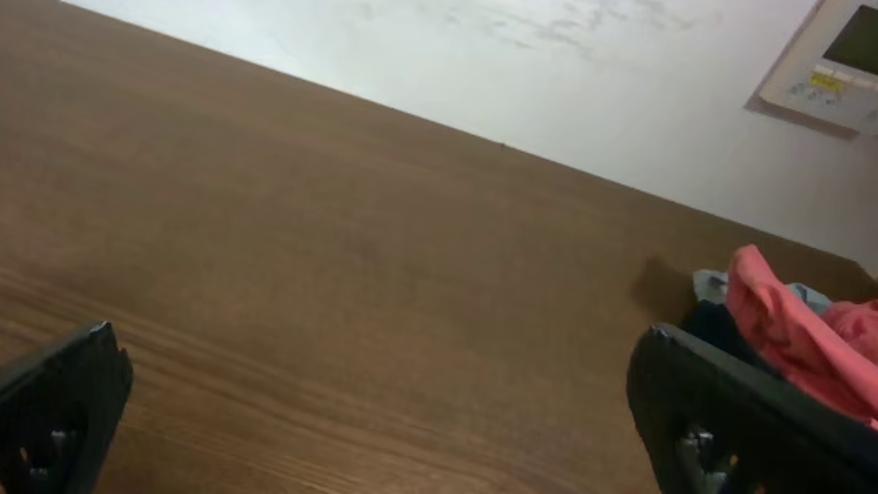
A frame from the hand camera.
Q1. Would the gripper still be short of the orange-red cloth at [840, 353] after advancing 10 cm in the direction it points? Yes or no?
A1. yes

Q2. how much do we shift the wrist sideways to center the fingers on the orange-red cloth
Tell me briefly.
A2. Estimate: 27.2 cm right.

